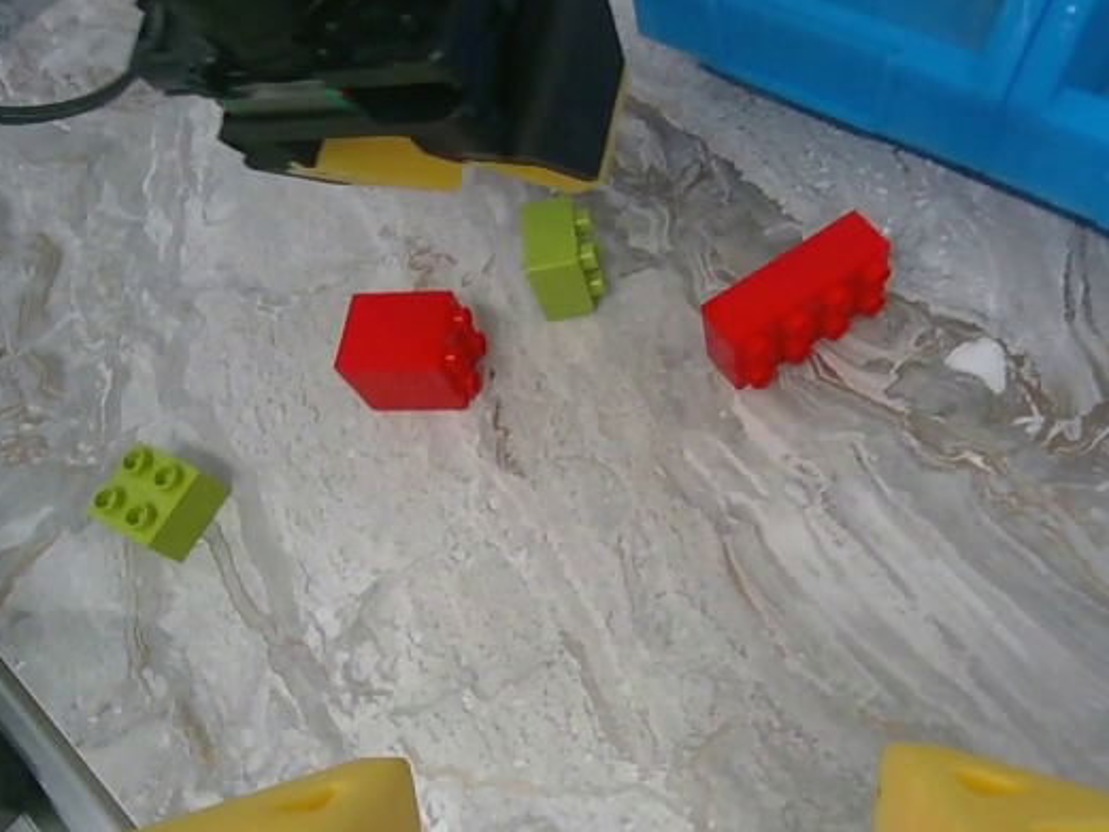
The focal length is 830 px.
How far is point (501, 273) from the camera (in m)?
0.331
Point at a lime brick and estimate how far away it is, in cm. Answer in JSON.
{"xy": [563, 256], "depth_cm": 28.9}
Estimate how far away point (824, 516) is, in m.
0.270
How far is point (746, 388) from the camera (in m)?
0.293
